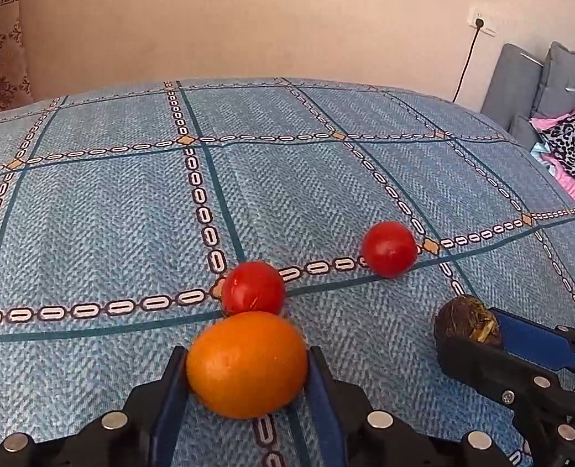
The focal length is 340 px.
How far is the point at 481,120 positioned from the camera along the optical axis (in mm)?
408

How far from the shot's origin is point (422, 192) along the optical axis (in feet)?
0.778

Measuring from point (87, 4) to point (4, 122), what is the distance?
697 millimetres

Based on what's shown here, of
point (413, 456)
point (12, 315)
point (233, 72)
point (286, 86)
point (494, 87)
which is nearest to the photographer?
point (413, 456)

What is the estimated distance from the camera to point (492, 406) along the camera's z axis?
0.128m

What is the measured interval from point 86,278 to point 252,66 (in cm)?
97.4

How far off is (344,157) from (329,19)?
2.961ft

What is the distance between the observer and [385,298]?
0.164 metres

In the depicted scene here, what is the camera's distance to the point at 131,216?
168 millimetres

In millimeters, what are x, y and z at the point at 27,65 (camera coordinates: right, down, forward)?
(-702, -511, 667)

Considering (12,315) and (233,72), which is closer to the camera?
(12,315)

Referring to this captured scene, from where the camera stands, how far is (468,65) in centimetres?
113.6

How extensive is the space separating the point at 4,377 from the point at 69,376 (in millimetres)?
30

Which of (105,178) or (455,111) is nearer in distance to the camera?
(105,178)

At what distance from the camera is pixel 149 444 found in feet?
0.211

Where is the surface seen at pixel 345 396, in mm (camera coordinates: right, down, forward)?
(18, 46, 88)

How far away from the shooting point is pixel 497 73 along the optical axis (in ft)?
3.818
